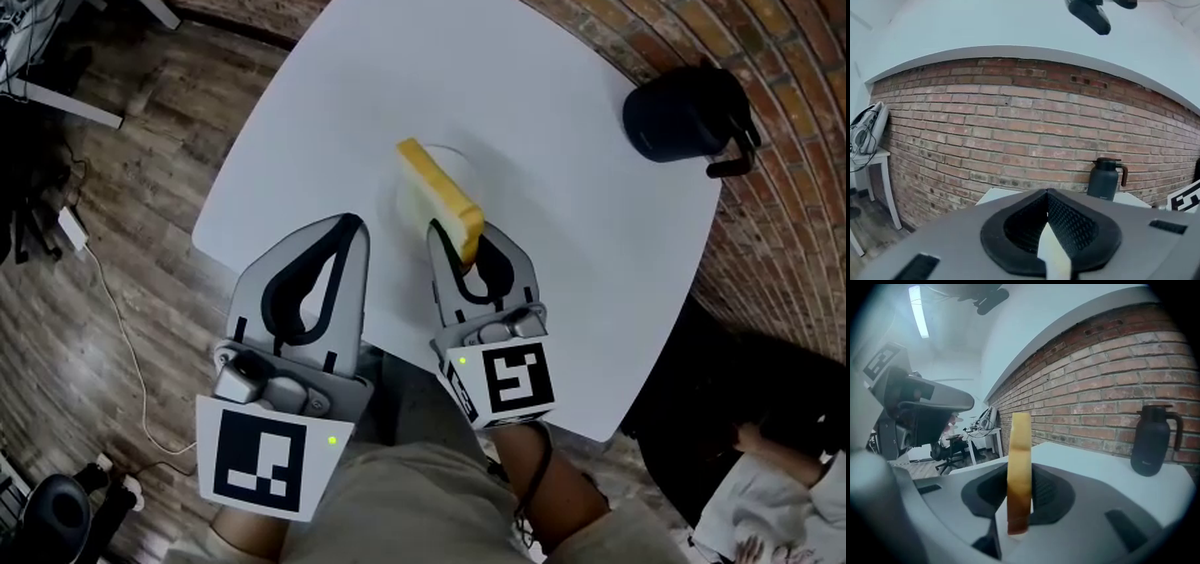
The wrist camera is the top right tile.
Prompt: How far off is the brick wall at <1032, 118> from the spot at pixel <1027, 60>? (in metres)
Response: 0.331 metres

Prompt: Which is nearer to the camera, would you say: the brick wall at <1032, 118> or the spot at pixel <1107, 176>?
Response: the spot at pixel <1107, 176>

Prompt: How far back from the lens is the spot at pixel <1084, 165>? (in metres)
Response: 0.533 metres

